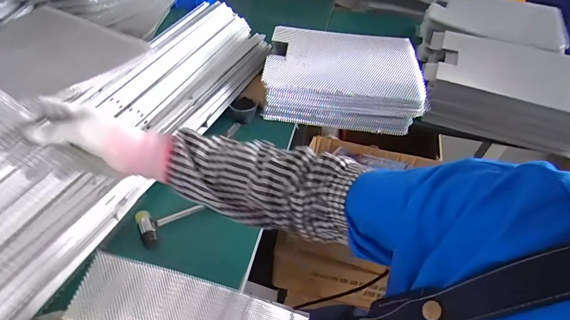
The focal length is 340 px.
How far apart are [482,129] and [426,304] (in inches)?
23.54

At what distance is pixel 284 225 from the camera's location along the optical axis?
0.433 meters

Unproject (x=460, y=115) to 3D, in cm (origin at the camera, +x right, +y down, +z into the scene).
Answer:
(39.0, -9.9, 74.6)

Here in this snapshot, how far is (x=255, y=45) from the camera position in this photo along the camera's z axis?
2.913ft

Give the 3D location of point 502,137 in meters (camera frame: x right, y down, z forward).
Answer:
(0.479, -0.049, 0.739)

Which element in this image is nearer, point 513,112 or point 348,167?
point 348,167

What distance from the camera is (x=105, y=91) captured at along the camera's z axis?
62.6cm

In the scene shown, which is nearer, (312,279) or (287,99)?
(287,99)

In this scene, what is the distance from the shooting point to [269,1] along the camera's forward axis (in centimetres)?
127.8

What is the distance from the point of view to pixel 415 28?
1209 millimetres

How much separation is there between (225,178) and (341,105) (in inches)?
15.73

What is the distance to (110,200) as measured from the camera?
52.8 cm

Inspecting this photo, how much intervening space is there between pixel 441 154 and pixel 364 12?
63.8 cm

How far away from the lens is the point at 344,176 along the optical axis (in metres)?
0.386

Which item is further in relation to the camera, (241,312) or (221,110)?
(221,110)

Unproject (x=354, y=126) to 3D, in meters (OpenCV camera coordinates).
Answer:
(0.163, -0.079, 0.789)

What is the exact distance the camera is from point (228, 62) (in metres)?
0.834

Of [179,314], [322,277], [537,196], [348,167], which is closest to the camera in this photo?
[537,196]

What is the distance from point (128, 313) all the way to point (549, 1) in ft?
8.865

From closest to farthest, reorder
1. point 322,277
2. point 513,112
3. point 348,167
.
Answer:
point 348,167, point 513,112, point 322,277

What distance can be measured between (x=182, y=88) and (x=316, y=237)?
1.486 ft

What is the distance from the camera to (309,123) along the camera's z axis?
79.6 centimetres

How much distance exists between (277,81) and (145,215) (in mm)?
375
